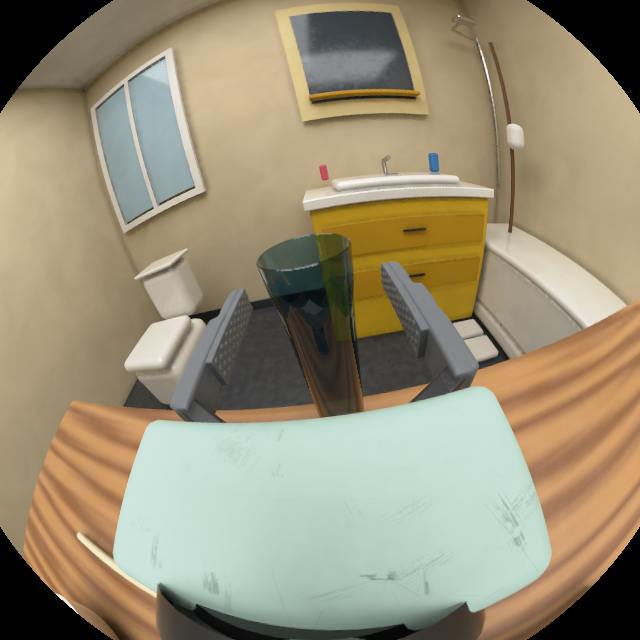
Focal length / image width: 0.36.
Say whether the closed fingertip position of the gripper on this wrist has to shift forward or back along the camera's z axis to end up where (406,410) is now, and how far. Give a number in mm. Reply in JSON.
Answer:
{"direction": "back", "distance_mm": 94}

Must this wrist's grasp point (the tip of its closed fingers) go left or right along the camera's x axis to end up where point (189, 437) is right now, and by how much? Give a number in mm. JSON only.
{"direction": "left", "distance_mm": 25}

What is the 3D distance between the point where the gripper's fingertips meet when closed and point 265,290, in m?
1.752

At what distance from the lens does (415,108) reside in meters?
0.939

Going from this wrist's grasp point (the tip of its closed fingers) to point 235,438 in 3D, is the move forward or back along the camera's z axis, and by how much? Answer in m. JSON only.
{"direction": "back", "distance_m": 0.093}

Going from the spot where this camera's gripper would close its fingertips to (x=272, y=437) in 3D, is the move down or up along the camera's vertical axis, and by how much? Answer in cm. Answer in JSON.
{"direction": "down", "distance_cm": 4.2}

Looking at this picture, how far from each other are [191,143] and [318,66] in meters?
0.956

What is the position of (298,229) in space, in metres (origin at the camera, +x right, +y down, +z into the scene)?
(-0.151, -0.636, 1.525)

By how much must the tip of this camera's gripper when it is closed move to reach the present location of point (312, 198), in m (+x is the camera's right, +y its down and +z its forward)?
(-0.029, -0.513, 0.778)

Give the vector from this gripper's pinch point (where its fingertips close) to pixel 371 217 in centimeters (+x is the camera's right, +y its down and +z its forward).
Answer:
(23.8, -44.5, 82.1)

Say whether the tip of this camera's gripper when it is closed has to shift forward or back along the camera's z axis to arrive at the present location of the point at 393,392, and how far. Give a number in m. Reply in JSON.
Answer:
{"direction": "forward", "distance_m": 0.037}

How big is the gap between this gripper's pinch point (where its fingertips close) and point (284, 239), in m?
1.558

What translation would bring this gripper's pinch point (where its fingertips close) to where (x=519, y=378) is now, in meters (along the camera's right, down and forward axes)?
(0.175, 0.070, 0.007)

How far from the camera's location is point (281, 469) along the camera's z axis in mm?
34

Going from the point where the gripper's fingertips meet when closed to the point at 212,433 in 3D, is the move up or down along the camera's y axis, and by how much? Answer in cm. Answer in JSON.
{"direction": "down", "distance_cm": 4.4}

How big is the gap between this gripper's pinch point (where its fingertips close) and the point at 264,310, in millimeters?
1801

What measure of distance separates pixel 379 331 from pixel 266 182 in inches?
47.94

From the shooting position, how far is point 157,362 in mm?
896

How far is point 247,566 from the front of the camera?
19 millimetres

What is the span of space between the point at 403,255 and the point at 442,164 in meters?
0.916
